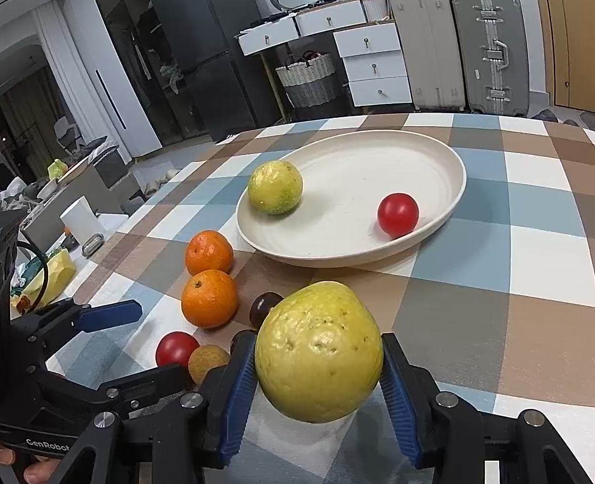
Input: Tell me the distance from the camera to the spot at (281,19). [mm]
Output: 1751 mm
Input: Of the two, the spot at (449,177) and the yellow-green guava @ (318,351), which one is farther back?
Output: the spot at (449,177)
Input: Next, the distance between the yellow-green guava @ (318,351) and the spot at (118,298). [mm]
Output: 299 mm
Input: Which has the lower depth value, the spot at (208,402) or the spot at (453,386)?
Output: the spot at (208,402)
Input: I'd like the distance from the camera to the spot at (205,44). [mm]
Output: 2108 mm
Input: Estimate how far from the lens the spot at (118,298) is. [mm]
Output: 301 mm
